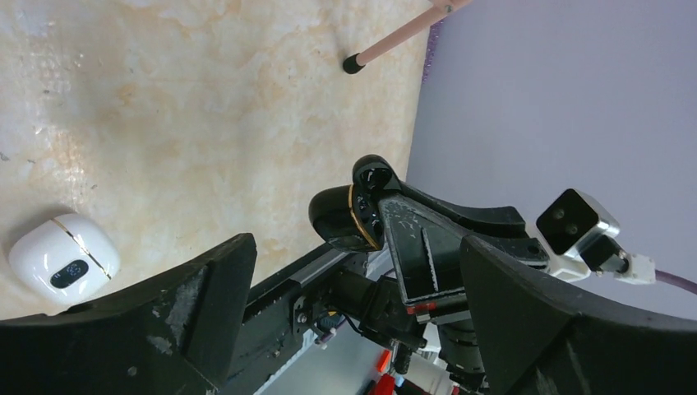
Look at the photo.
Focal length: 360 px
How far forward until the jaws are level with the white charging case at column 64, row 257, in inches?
It's 0.9 in.
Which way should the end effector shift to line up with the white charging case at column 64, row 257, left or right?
Confirmed: left.
